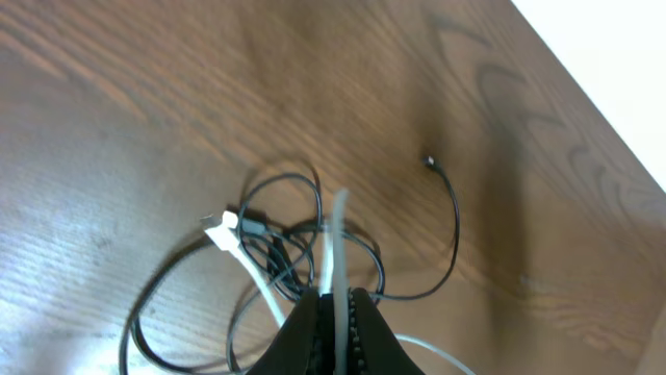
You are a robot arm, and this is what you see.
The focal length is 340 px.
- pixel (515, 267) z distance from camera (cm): 52.7
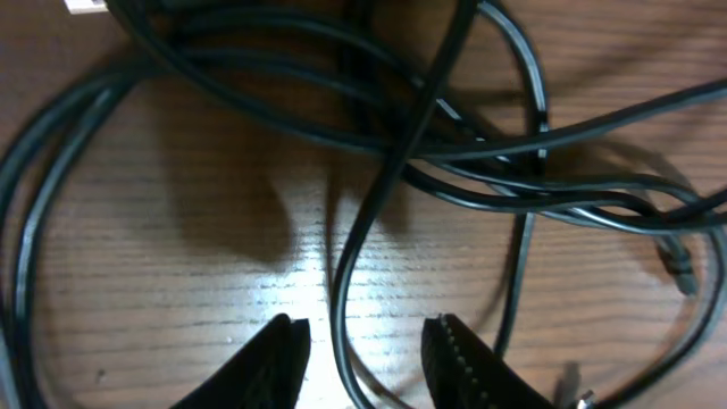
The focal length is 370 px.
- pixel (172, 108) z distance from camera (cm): 9.1
